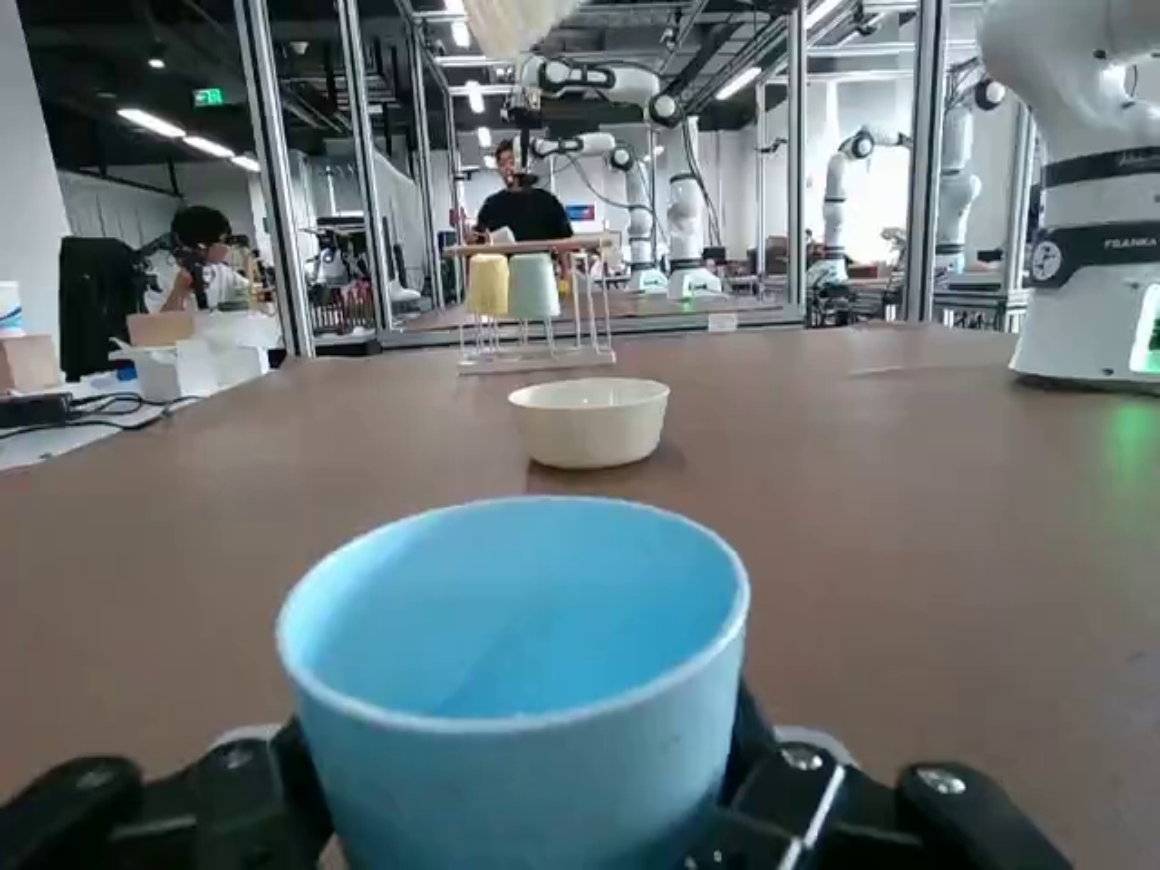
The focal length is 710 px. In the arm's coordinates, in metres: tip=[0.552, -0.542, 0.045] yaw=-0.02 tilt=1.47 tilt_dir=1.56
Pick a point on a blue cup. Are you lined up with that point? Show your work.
Blue cup: pixel (521, 680)
Spot straight below the gripper: (545, 673)
Offset right in the picture ≈ -0.006 m
Offset up in the picture ≈ 0.000 m
Picture right, in the arm's axes = (cos(yaw), sin(yaw)) = (cos(-0.02), sin(-0.02)) = (1.000, -0.020)
Picture up, in the arm's axes = (-sin(yaw), cos(yaw)) = (0.020, 1.000)
Move = offset right × picture right + offset up × picture up = -0.006 × (1.000, -0.020) + 0.000 × (0.020, 1.000) = (-0.006, 0.000) m
Target = tip + move = (0.552, -0.542) + (-0.006, 0.000) = (0.546, -0.542) m
Length of the move = √((-0.006)² + 0.000²) = 0.006 m
Lined up (within 0.02 m)? 0.006 < 0.02, so yes
